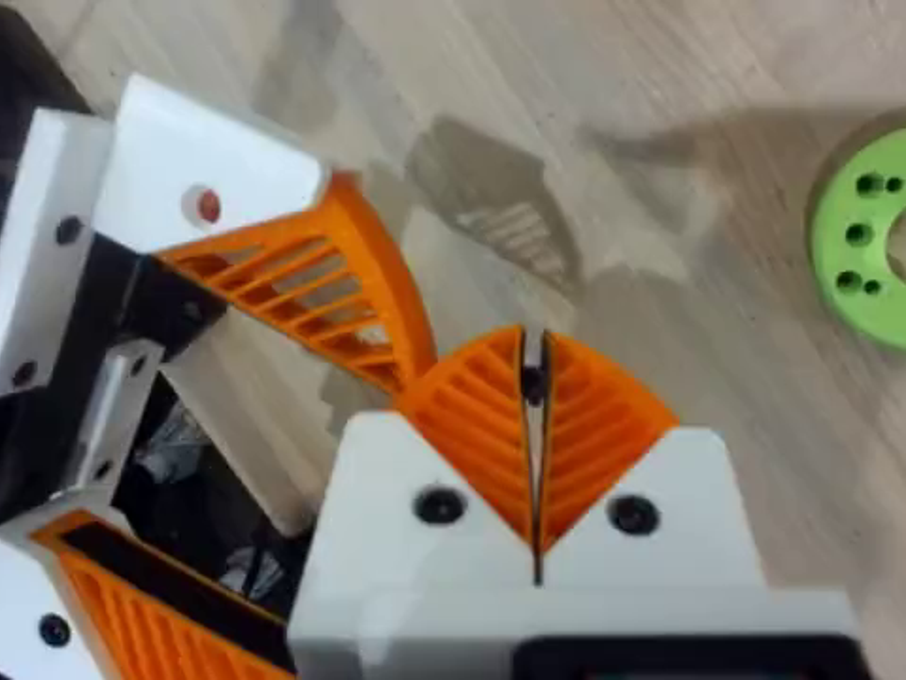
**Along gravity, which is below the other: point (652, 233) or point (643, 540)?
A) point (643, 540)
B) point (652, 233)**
B) point (652, 233)

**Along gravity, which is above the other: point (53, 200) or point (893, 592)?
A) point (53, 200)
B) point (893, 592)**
A) point (53, 200)

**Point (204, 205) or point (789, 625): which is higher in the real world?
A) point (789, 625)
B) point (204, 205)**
A) point (789, 625)

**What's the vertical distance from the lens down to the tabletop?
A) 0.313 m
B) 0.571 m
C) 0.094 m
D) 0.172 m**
A) 0.313 m

